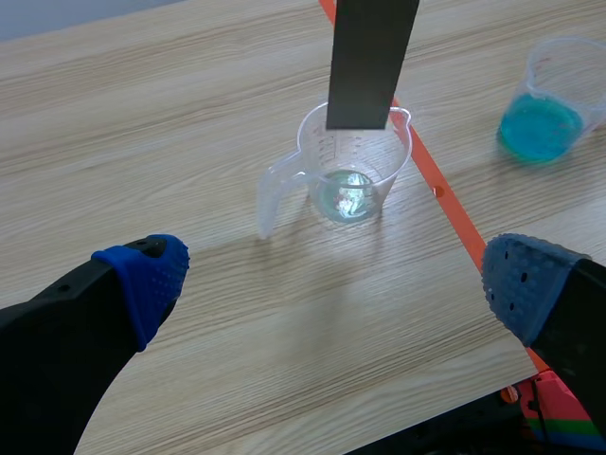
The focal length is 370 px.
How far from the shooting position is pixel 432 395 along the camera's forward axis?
29.8 cm

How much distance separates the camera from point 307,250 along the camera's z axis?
0.35 metres

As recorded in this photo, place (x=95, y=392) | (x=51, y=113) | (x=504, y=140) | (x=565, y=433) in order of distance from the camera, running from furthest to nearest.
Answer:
(x=51, y=113)
(x=504, y=140)
(x=565, y=433)
(x=95, y=392)

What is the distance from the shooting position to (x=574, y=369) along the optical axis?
76mm

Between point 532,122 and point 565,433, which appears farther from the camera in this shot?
point 532,122

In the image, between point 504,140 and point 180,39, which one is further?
point 180,39

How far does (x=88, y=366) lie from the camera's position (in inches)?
3.02

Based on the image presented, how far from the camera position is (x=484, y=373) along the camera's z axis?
0.30 metres

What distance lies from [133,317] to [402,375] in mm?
265

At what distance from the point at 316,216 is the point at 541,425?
255 mm

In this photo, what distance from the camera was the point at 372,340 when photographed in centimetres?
31.8

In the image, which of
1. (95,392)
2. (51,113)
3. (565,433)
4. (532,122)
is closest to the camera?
(95,392)

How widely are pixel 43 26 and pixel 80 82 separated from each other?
0.15 meters

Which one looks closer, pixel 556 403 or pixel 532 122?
pixel 556 403

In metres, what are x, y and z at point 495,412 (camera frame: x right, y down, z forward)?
(0.150, 0.141, 0.292)

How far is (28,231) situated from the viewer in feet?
1.22

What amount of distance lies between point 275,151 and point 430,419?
0.969 feet

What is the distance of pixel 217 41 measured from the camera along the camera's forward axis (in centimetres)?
48.8

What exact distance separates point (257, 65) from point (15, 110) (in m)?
0.29

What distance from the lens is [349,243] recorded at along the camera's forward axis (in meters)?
0.36

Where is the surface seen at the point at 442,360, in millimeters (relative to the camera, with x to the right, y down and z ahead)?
(114, 105, 309)

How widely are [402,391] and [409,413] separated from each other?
0.054 feet

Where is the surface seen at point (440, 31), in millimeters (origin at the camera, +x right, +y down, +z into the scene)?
(178, -269, 487)
